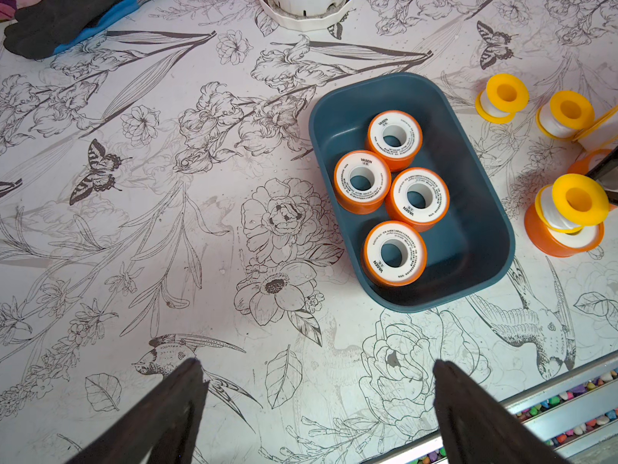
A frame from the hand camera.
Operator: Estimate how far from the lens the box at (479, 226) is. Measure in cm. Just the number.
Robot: 28.6
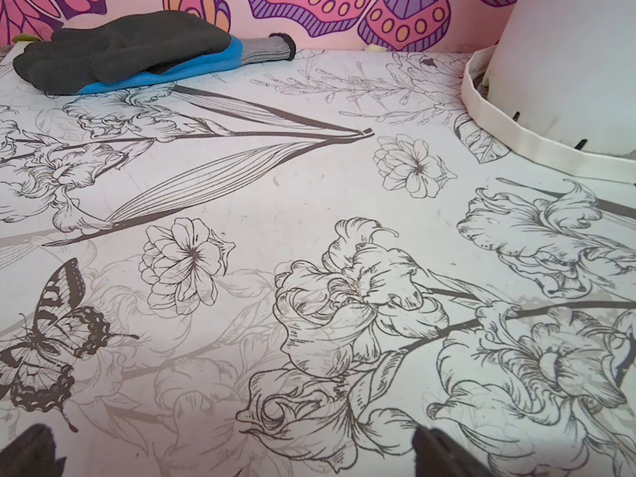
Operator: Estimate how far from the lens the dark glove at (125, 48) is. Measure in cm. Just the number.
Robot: 29.2
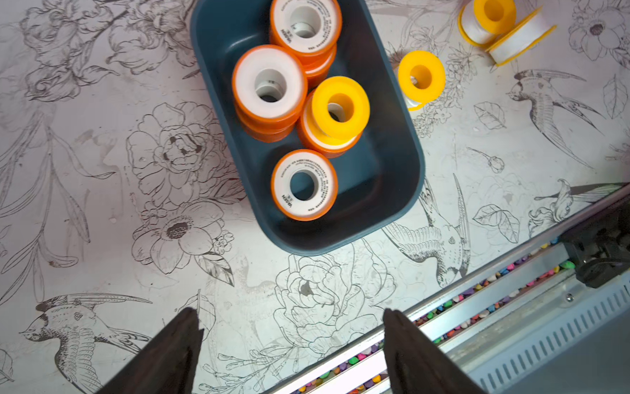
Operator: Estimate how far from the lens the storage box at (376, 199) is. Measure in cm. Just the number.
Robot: 27.6
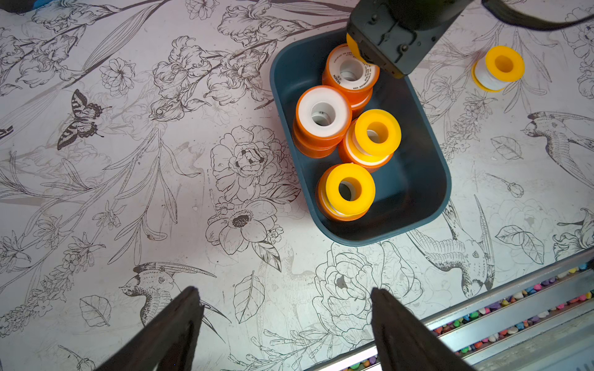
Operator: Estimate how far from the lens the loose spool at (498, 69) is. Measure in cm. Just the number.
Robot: 31.9
